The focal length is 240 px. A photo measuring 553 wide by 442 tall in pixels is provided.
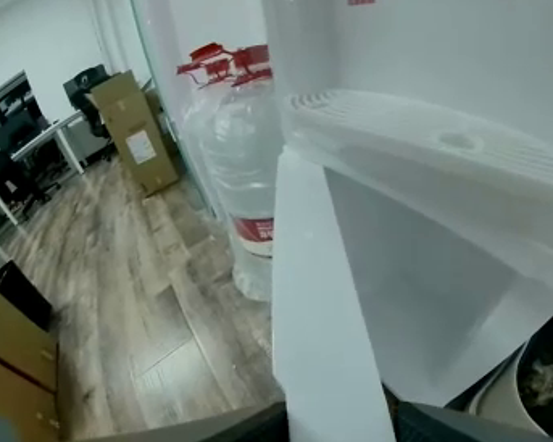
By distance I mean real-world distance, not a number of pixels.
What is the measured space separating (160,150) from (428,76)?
5.028 ft

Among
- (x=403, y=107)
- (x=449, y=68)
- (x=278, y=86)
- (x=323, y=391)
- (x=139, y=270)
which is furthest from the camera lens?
(x=139, y=270)

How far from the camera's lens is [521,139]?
3.41 inches

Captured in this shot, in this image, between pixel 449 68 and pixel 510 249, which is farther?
pixel 449 68

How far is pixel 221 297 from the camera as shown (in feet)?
2.20

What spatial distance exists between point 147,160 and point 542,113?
1617 mm

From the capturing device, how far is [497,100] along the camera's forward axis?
0.10 m

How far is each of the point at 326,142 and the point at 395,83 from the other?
6.7 centimetres

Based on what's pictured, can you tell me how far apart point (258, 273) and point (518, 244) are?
536 mm

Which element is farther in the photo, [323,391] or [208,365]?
[208,365]

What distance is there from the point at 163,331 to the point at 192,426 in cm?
68.5

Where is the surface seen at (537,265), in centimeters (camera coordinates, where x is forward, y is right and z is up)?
(7.7, 12.9, -1.4)

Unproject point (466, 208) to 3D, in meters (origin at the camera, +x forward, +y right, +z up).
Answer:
(0.100, 0.093, 0.011)

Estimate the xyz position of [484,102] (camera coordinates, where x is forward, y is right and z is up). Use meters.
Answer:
(0.104, 0.108, 0.075)

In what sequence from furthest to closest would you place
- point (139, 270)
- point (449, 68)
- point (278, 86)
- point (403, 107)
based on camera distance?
1. point (139, 270)
2. point (278, 86)
3. point (403, 107)
4. point (449, 68)

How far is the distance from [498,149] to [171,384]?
68.2 cm

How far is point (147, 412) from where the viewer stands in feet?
1.48

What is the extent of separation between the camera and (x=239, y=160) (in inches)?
16.41

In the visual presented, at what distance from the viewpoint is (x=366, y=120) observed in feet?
0.45

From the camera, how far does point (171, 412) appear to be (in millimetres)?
439

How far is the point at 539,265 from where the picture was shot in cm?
7.6

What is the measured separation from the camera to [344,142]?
14.8cm
